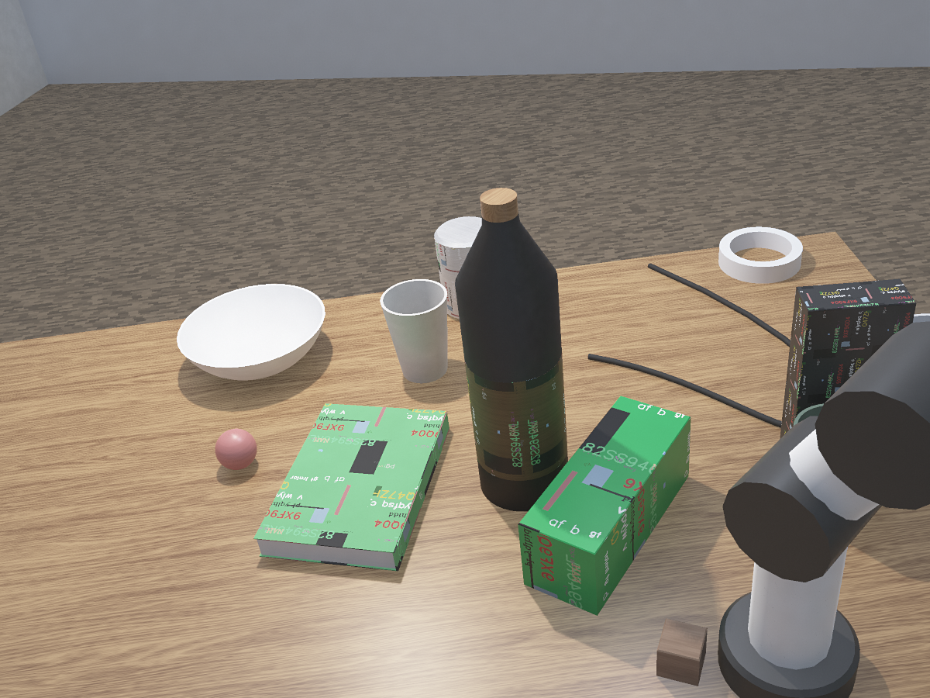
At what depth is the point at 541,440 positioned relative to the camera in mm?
888

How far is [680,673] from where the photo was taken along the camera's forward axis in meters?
0.758

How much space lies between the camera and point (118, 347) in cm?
124.4

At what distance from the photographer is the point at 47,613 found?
890 millimetres

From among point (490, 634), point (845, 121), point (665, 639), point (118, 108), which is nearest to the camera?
point (665, 639)

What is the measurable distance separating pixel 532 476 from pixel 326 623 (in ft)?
0.744

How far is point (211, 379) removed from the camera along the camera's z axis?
45.90 inches

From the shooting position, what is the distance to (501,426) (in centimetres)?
87.7

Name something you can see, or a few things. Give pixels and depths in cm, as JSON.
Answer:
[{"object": "cup", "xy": [418, 329], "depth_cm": 106.4}, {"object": "block", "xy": [681, 651], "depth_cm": 74.9}]

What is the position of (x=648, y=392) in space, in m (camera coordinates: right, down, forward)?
(0.199, 0.047, 1.061)

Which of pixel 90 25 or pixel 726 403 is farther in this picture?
pixel 90 25

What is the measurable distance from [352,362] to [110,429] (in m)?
0.283

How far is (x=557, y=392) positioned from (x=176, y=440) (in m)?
0.453

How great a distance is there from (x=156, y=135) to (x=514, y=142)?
63.80 inches

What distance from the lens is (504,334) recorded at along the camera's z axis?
32.14 inches

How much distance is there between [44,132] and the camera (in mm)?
4486

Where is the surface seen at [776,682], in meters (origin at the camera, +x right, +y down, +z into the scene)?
(0.228, 0.244, 0.716)

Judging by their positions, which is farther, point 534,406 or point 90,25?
point 90,25
